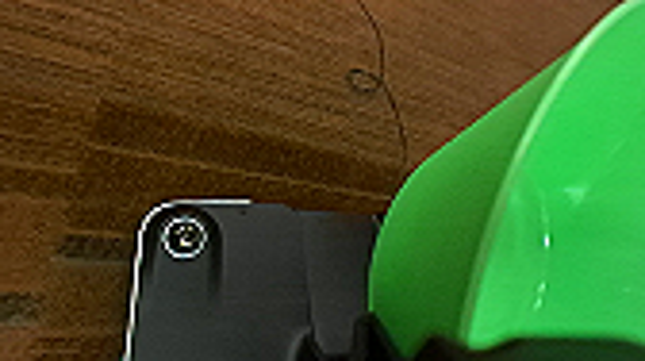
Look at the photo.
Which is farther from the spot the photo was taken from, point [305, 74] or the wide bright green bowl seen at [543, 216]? point [305, 74]
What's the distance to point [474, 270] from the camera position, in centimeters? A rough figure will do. 9 cm
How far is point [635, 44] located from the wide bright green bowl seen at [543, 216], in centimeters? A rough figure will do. 8 cm
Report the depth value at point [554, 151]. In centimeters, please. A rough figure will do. 17 cm
